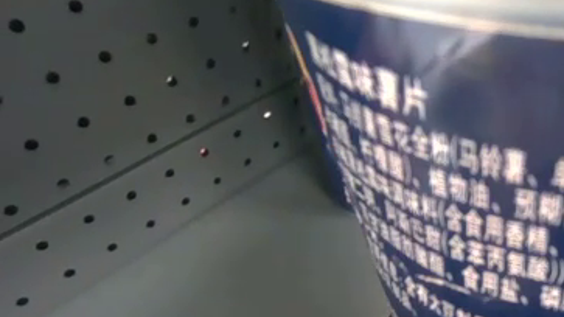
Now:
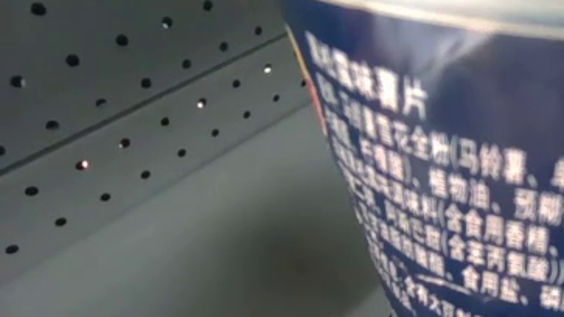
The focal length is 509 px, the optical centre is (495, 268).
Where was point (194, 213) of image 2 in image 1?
[198, 259]
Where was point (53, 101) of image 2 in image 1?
[64, 161]
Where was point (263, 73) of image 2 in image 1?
[263, 121]
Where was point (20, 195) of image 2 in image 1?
[32, 249]
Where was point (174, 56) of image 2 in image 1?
[179, 112]
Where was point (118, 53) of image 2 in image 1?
[127, 113]
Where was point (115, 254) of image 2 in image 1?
[121, 302]
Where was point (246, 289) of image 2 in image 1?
out of view
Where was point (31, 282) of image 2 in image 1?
out of view
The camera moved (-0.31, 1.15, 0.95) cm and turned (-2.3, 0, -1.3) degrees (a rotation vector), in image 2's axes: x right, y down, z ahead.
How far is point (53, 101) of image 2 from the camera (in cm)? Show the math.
Same point in image 1: (64, 161)
Lens distortion: too large to triangulate
Depth ≈ 24.6 cm
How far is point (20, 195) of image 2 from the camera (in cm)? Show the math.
Same point in image 1: (32, 249)
Lens distortion: too large to triangulate
Depth ≈ 25.5 cm
